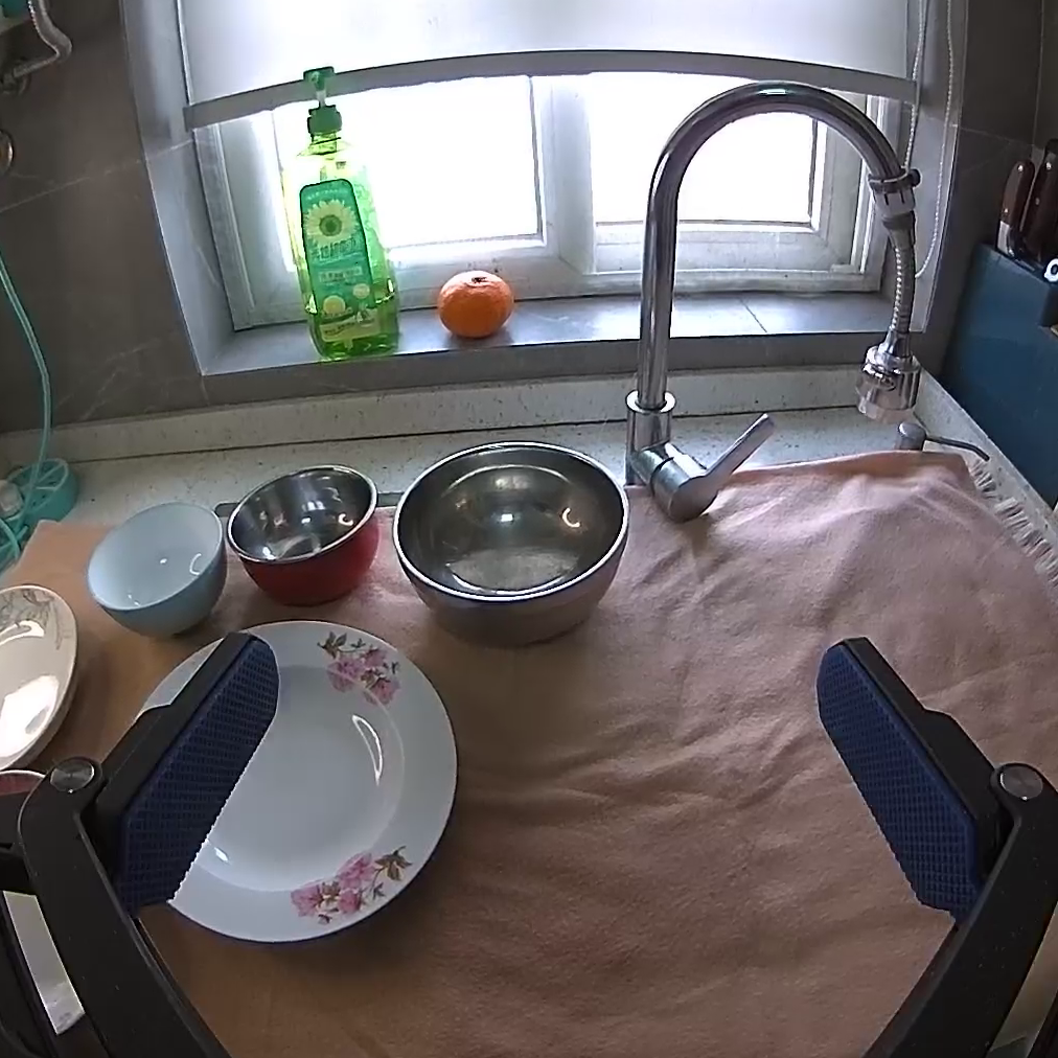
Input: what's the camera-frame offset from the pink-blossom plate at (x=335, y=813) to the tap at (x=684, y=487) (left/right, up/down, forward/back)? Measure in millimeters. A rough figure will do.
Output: 213 millimetres to the right, 167 millimetres up and 168 millimetres forward.
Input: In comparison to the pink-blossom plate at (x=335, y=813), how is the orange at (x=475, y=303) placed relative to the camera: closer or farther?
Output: Farther.
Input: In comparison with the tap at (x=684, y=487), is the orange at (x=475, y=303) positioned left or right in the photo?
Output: Left.
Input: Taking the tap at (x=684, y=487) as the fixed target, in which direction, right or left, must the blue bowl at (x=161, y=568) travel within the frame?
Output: Right.
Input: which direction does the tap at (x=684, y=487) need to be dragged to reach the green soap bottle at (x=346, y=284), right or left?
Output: Left.
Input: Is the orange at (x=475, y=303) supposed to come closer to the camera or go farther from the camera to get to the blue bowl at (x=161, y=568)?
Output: Closer.
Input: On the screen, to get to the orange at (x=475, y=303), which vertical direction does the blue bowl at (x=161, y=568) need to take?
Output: Up.
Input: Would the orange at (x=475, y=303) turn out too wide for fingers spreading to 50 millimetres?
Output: Yes.
